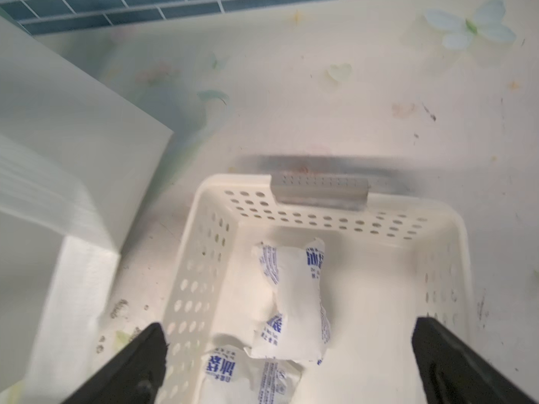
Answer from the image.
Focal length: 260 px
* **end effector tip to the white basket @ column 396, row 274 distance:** 19.9 centimetres.
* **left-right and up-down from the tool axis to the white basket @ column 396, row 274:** Right by 11.0 centimetres; down by 10.2 centimetres.
